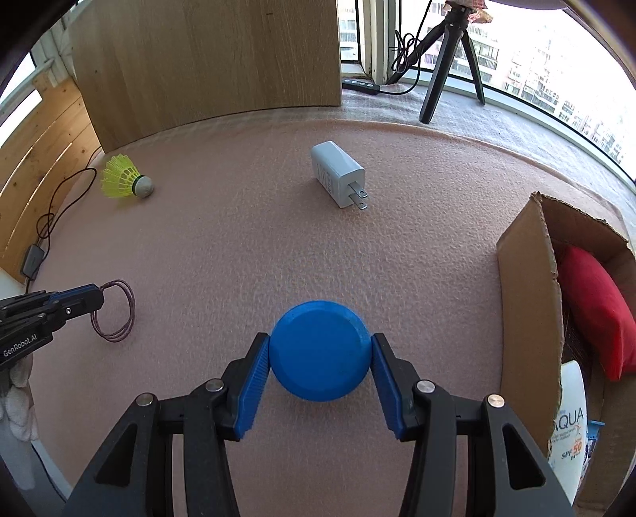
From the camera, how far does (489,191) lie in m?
0.19

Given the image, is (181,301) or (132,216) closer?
(181,301)

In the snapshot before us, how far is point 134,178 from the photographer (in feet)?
0.71

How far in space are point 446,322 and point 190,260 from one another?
0.20 metres

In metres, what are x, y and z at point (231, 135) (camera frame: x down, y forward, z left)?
(-0.181, 0.265, 0.113)

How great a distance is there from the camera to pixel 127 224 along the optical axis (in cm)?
22.1

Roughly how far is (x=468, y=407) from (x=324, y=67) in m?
0.35

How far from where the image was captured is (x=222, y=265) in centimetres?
17.9

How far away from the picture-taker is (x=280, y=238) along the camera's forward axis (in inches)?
7.23

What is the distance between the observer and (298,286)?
16.5 centimetres

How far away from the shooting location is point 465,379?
0.13 metres

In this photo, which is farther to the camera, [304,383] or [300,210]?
[300,210]

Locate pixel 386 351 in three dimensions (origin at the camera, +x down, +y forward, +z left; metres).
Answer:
(0.032, 0.099, -0.029)

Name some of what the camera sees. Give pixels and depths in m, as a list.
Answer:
- cardboard box (525, 286): 0.111 m
- blue lid (320, 350): 0.108 m

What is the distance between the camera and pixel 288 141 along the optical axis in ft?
0.79

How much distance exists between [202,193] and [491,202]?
11.11 inches

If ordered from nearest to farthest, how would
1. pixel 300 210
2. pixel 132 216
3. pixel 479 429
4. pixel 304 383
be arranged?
pixel 479 429 → pixel 304 383 → pixel 300 210 → pixel 132 216

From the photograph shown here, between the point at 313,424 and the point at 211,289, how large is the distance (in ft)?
0.39
